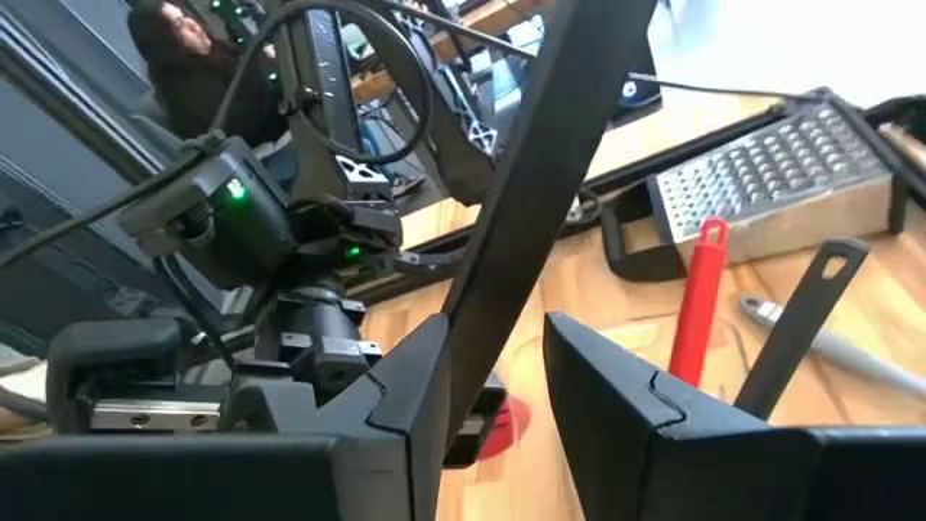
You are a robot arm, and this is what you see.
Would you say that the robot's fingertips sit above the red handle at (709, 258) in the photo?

no

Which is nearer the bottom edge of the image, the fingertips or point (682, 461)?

point (682, 461)

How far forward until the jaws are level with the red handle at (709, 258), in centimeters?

19.8

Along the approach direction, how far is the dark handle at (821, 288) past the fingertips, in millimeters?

166

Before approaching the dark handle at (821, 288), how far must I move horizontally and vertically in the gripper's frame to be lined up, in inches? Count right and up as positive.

[+8.3, -2.5]

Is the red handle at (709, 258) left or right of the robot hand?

right

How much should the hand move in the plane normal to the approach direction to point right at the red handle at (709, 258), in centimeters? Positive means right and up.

[+15.5, -5.5]

